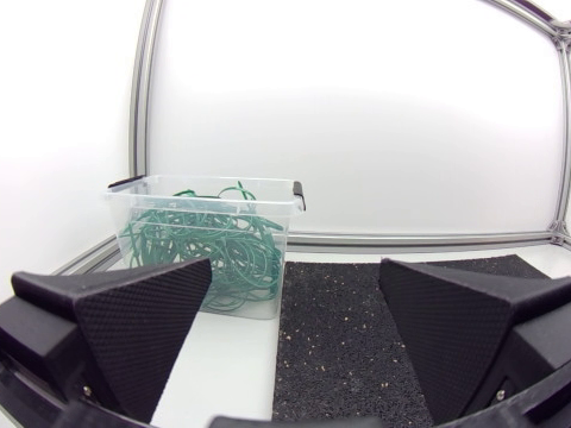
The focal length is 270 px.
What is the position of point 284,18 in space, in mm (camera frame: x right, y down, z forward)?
(-5, -452, 507)

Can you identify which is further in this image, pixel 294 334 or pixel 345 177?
pixel 345 177

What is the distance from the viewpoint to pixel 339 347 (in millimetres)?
292

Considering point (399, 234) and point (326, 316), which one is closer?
point (326, 316)

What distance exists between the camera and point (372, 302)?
388 mm

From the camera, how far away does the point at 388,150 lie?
0.587m

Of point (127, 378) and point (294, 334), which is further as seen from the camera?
point (294, 334)

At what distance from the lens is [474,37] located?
0.484 metres

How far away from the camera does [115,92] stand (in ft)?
1.521

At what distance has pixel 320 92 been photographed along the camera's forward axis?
55.6 centimetres

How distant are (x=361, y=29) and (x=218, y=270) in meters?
0.595

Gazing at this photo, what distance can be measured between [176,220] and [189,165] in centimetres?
33.7

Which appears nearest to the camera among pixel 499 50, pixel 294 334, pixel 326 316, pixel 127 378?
pixel 127 378

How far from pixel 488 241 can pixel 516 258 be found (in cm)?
11.7

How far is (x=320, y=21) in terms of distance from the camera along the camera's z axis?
507mm

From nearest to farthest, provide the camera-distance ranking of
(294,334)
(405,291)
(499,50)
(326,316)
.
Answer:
(405,291) → (294,334) → (326,316) → (499,50)

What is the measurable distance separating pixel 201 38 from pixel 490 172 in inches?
33.08

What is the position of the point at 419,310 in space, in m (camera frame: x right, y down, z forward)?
(0.041, 0.031, 0.073)

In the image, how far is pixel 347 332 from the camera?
320 millimetres

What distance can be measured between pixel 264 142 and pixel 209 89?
0.182 m

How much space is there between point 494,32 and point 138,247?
3.281 feet

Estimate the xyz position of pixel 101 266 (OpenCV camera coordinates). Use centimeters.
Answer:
(-35.4, 10.9, 42.8)

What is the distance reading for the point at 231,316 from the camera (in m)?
0.364
